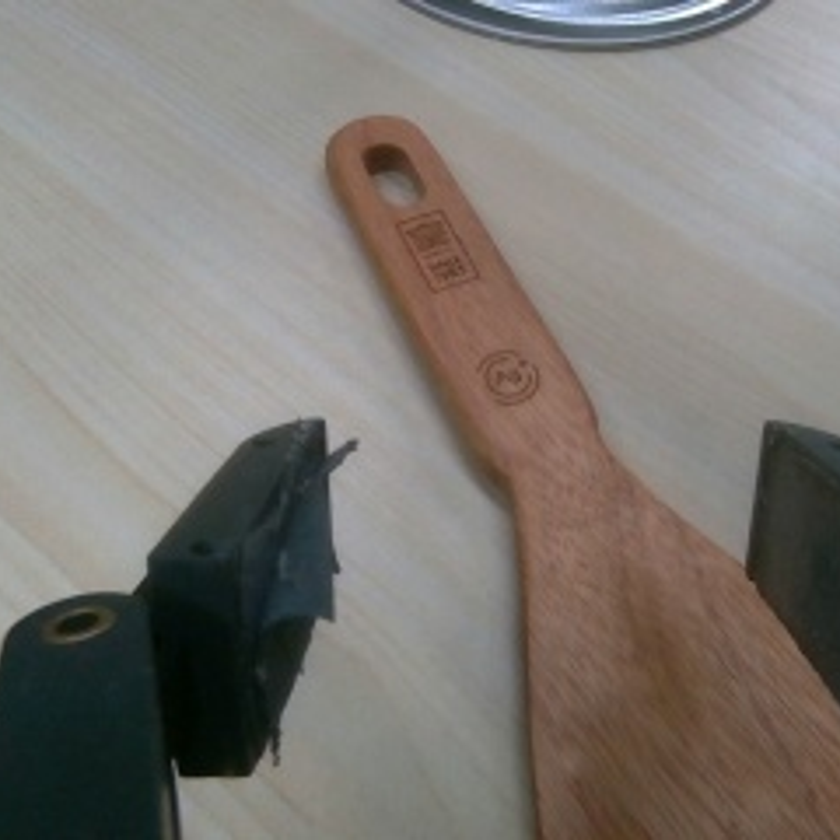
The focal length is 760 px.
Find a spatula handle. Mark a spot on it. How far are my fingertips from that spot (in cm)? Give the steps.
Where the fingertips would meet: at (531, 464), depth ≈ 11.2 cm
Spatula handle: at (484, 341), depth ≈ 14.6 cm
Forward = object depth − fingertip depth = 14.6 − 11.2 = 3.4 cm
Right of the fingertips ≈ -0.6 cm
Down from the fingertips ≈ -2.2 cm
Total distance = √(forward² + right² + down²) = √(3.4² + (-0.6)² + (-2.2)²) = 4.1 cm
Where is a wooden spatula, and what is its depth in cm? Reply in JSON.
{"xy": [698, 743], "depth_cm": 11.7}
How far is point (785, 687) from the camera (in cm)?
12.2
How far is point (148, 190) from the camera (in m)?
0.174
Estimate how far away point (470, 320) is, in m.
0.149
